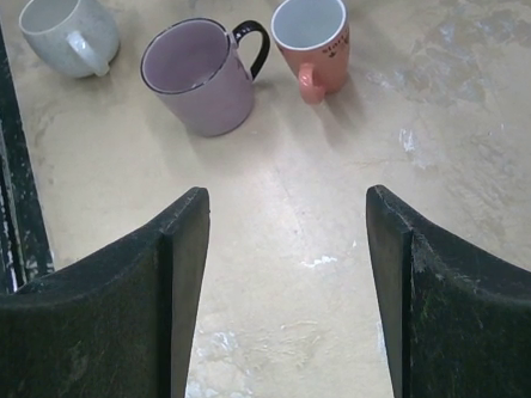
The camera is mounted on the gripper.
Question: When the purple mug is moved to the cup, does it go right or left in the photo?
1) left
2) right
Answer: 2

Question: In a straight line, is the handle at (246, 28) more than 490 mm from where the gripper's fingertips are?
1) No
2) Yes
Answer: 1

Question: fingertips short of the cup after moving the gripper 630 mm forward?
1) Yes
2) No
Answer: 2

